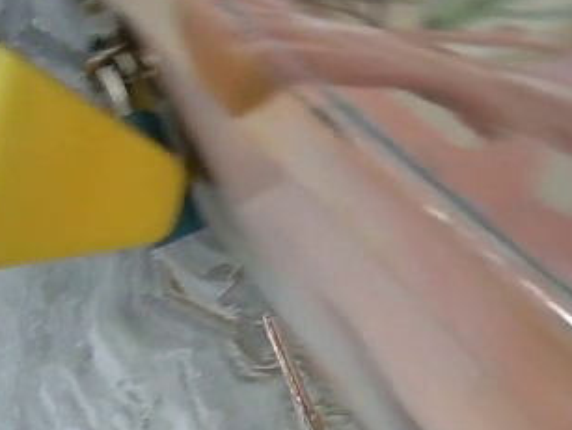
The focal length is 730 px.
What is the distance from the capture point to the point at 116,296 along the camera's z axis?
25.8 centimetres

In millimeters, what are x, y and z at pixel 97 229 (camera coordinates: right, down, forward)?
(-31, 3, 122)

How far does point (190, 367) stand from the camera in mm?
227

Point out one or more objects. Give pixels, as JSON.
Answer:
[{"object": "key", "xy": [300, 404]}]

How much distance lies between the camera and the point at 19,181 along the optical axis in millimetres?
111

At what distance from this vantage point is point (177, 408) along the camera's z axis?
0.725ft

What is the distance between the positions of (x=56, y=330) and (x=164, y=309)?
46mm

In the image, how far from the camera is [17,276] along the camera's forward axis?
28.9cm

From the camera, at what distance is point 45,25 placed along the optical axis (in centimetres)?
39.0

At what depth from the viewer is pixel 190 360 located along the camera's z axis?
0.228 meters

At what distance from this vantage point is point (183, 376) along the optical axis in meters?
0.226

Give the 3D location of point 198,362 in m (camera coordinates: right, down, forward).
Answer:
(-0.027, 0.046, 0.226)
